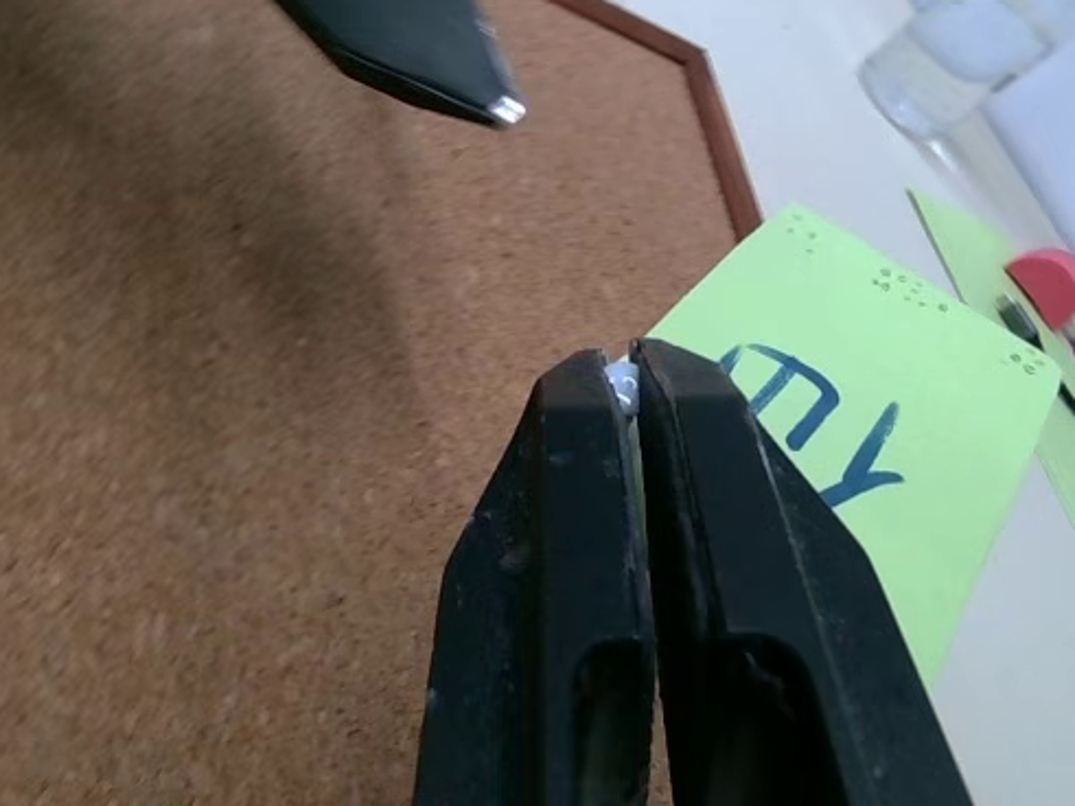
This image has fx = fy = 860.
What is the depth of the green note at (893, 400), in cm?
13.1
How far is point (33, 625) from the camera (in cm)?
13.3
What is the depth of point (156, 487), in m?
0.155
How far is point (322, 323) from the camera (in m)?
0.196
